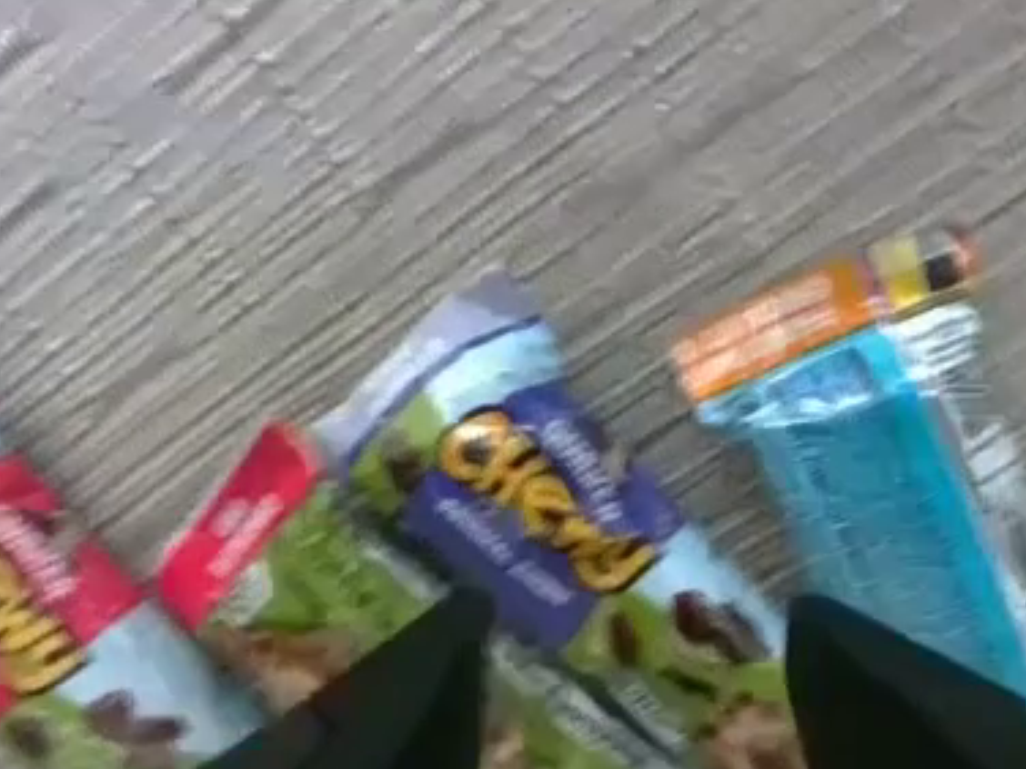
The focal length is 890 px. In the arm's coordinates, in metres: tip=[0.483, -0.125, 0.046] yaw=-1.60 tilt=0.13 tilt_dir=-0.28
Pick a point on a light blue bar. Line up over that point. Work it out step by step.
Light blue bar: at (893, 505)
Spot straight below the gripper: (641, 589)
Offset right in the picture ≈ 0.036 m
Offset up in the picture ≈ 0.013 m
Picture right, in the arm's axes = (cos(yaw), sin(yaw)) = (cos(-1.60), sin(-1.60)) = (-0.029, -1.000)
Picture up, in the arm's axes = (-sin(yaw), cos(yaw)) = (1.000, -0.029)
Move = offset right · picture right + offset up · picture up = 0.036 · (-0.029, -1.000) + 0.013 · (1.000, -0.029) = (0.012, -0.036) m
Goal = tip + move = (0.483, -0.125) + (0.012, -0.036) = (0.495, -0.161) m
Length of the move = √(0.012² + (-0.036)²) = 0.038 m
Lined up to begin with (within 0.02 m)? 0.038 ≥ 0.02, so no
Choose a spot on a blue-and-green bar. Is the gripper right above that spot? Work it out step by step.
Blue-and-green bar: at (568, 519)
Spot straight below the gripper: (641, 589)
Offset right in the picture ≈ -0.010 m
Offset up in the picture ≈ 0.011 m
Picture right, in the arm's axes = (cos(yaw), sin(yaw)) = (cos(-1.60), sin(-1.60)) = (-0.029, -1.000)
Picture up, in the arm's axes = (-sin(yaw), cos(yaw)) = (1.000, -0.029)
Move = offset right · picture right + offset up · picture up = -0.010 · (-0.029, -1.000) + 0.011 · (1.000, -0.029) = (0.011, 0.010) m
Goal = tip + move = (0.483, -0.125) + (0.011, 0.010) = (0.494, -0.115) m
Length of the move = √(0.011² + 0.010²) = 0.015 m
Lined up (within 0.02 m)? 0.015 < 0.02, so yes
